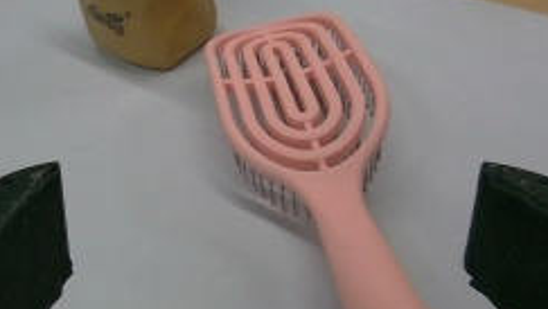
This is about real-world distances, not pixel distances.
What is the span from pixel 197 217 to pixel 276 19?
17.0 centimetres

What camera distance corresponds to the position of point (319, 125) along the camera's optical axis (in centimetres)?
21.5

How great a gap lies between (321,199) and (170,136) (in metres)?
0.10

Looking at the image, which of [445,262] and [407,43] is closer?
[445,262]

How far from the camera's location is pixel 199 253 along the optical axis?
0.660 feet

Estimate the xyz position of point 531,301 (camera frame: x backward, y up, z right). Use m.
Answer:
(-0.085, -0.024, 0.042)

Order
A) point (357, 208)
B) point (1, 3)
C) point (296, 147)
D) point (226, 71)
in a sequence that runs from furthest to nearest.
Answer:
point (1, 3) > point (226, 71) > point (296, 147) > point (357, 208)

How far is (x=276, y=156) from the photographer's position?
0.20 meters

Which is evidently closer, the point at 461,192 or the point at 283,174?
the point at 283,174

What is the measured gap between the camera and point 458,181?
0.23 m

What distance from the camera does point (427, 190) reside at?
0.736 feet

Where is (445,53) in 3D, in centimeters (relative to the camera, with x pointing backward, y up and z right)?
(-29.7, 5.9, 9.9)

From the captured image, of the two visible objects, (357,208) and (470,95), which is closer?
(357,208)

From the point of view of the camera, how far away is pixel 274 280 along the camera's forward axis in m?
0.19

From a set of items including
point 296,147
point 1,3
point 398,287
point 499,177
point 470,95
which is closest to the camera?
point 499,177

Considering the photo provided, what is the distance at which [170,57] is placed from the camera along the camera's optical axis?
28.4cm

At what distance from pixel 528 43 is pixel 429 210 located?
148 mm

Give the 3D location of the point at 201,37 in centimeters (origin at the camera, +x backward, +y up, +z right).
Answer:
(-29.6, 7.2, -4.4)

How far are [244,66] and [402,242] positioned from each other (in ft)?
0.36

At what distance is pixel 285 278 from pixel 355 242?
35 millimetres

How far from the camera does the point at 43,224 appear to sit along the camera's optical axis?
0.08 meters

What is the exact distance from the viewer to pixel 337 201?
188 millimetres

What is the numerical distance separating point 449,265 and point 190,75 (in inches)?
6.82
